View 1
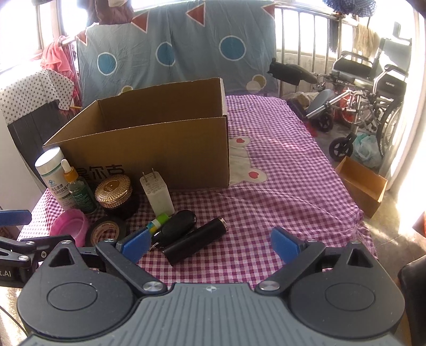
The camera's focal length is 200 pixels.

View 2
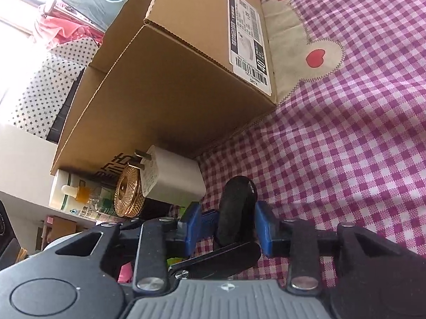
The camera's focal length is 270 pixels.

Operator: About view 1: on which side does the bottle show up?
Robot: Left.
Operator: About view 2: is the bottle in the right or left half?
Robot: Left.
